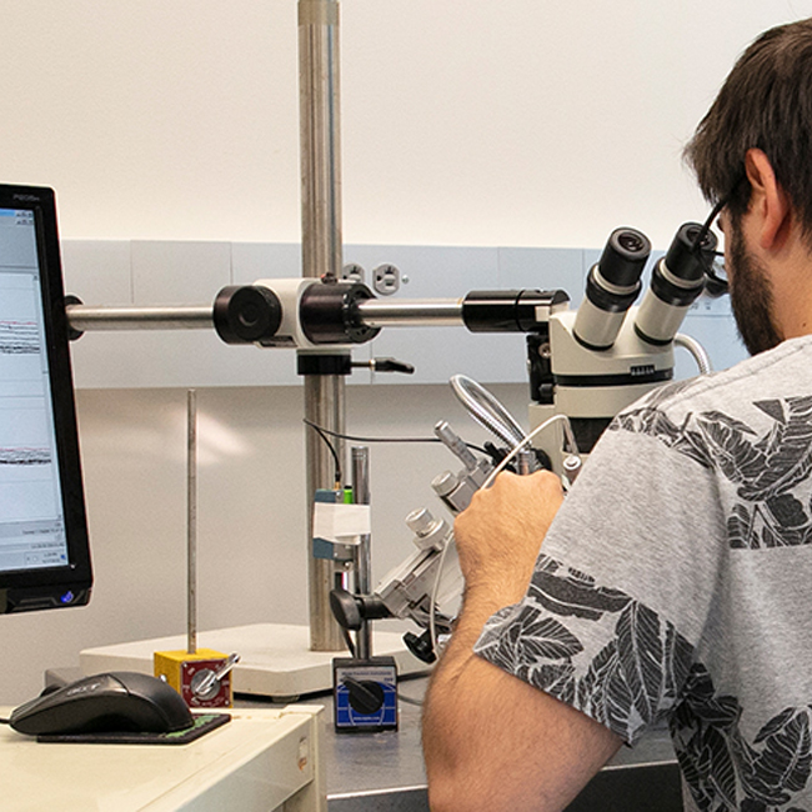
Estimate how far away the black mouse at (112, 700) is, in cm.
81.3
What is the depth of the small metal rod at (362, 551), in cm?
133.5
